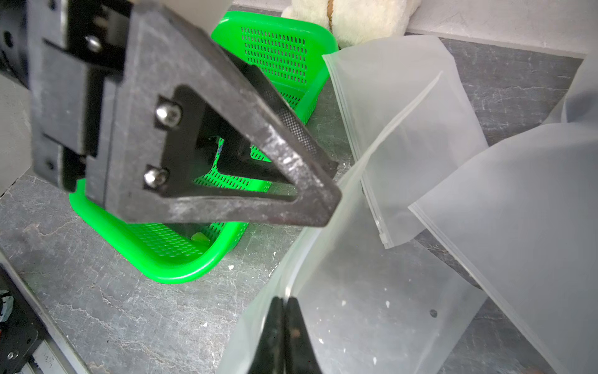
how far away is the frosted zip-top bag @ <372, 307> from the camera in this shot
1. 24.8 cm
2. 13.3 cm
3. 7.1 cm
1. 24.8 cm

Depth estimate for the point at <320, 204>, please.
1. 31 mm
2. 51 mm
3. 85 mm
3. 85 mm

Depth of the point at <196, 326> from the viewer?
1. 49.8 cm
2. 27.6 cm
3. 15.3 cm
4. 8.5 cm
2. 27.6 cm

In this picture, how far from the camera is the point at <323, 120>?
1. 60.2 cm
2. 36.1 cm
2. 36.1 cm

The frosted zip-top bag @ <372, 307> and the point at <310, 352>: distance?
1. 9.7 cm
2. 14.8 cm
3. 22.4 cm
3. 22.4 cm

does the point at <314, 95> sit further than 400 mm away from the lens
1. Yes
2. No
2. No

